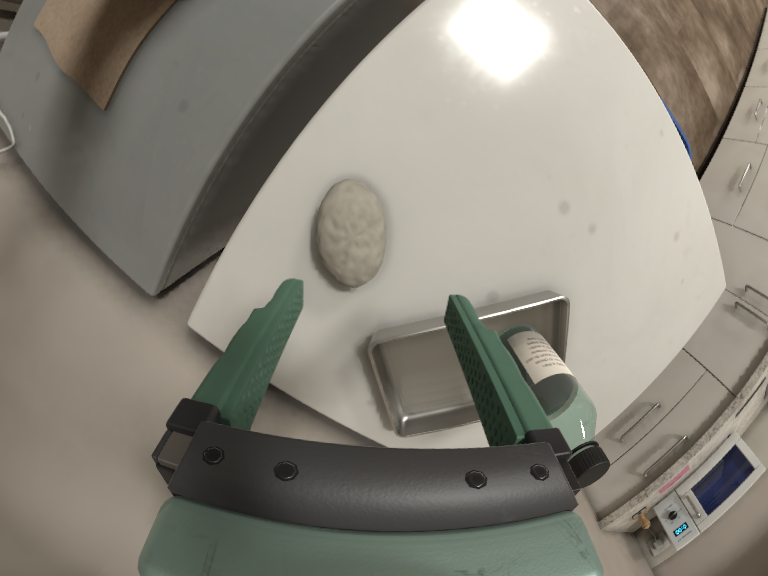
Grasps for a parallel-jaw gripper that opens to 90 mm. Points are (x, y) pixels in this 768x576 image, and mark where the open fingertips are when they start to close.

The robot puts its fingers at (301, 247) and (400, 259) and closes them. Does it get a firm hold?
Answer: Yes

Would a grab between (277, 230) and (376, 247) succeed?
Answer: No

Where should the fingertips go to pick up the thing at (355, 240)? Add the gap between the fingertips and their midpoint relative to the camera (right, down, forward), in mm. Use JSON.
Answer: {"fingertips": [[305, 230], [397, 232]], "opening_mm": 77, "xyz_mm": [-27, -47, 255]}

